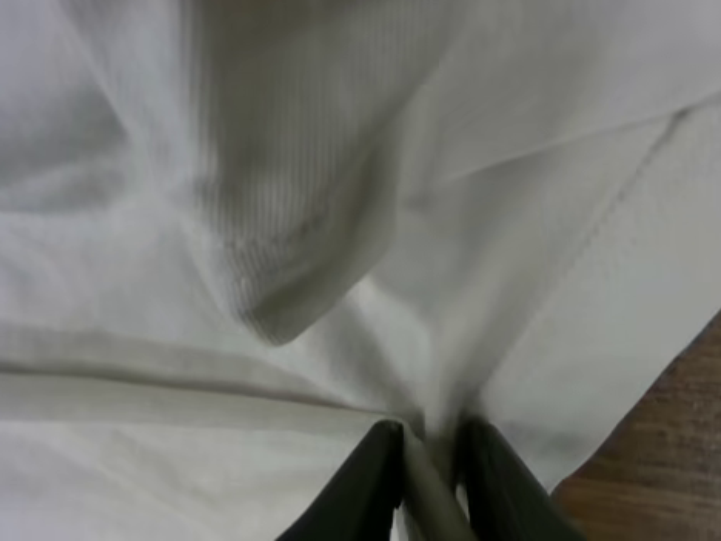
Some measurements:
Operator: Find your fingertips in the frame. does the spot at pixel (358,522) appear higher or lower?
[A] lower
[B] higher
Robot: A
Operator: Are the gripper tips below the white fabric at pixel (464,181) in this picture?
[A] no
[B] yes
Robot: B
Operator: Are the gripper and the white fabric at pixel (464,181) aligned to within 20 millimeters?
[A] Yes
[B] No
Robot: B
